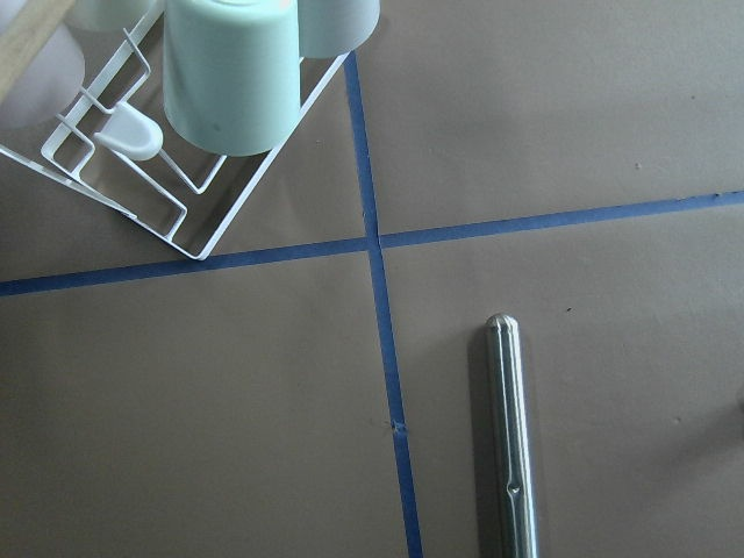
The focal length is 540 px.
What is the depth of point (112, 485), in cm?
36.8
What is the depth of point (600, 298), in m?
0.399
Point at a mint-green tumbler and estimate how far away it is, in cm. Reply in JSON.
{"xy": [230, 51], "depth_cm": 24.5}
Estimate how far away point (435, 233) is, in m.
0.394
